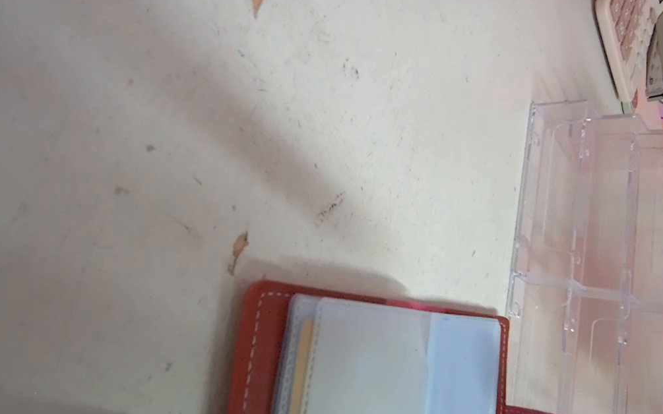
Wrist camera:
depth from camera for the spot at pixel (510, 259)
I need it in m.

Roughly 0.241 meters

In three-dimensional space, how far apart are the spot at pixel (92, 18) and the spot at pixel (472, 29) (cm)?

Roughly 17.2 centimeters

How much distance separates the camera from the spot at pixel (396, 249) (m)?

Roughly 0.165 meters

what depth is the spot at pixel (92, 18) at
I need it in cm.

Roughly 9.7 centimeters

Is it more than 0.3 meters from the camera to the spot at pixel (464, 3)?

No

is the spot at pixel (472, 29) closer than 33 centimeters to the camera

Yes

